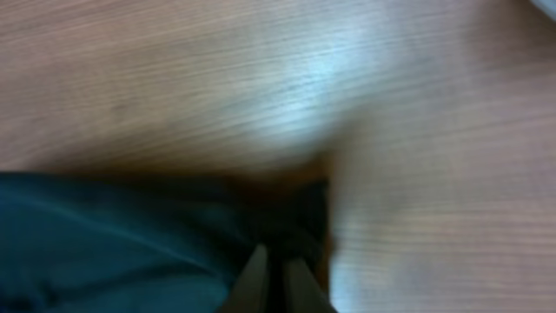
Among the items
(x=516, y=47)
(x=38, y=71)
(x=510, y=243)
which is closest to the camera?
(x=516, y=47)

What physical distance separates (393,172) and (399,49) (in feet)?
0.31

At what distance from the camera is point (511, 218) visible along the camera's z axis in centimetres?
21.7

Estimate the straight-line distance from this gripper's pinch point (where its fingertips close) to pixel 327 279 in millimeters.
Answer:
188

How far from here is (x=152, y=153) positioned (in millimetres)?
270

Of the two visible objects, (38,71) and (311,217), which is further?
(38,71)

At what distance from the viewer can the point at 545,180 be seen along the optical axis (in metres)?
0.21

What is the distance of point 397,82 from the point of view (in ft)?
0.71

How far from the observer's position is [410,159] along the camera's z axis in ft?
0.73

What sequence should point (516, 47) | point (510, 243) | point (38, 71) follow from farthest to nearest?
point (38, 71) → point (510, 243) → point (516, 47)

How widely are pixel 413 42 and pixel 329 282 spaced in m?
0.21

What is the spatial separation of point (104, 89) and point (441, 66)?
0.29 meters

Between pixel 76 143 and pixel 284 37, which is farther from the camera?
pixel 76 143

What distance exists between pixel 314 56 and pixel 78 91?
229 millimetres

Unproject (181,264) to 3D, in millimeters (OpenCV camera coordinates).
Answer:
(-86, 99, 254)

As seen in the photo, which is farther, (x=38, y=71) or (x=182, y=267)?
(x=38, y=71)

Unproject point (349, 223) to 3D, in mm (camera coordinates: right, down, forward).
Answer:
(64, 60, 244)

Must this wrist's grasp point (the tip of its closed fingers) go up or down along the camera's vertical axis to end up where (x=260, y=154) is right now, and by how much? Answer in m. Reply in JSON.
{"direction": "up", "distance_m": 0.036}

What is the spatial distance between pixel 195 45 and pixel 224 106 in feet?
0.19

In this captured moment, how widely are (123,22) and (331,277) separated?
0.30 metres

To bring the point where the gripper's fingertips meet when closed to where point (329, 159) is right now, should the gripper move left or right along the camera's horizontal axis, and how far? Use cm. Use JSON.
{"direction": "right", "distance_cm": 4.6}

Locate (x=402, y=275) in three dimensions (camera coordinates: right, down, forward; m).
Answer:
(0.111, 0.104, 0.243)

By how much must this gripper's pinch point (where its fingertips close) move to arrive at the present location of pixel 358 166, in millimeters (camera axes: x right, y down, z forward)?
(69, -26, 139)

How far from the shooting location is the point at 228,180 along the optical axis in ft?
0.85

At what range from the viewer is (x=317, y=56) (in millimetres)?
223

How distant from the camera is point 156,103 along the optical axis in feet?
0.85

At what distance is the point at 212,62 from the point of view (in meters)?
0.24
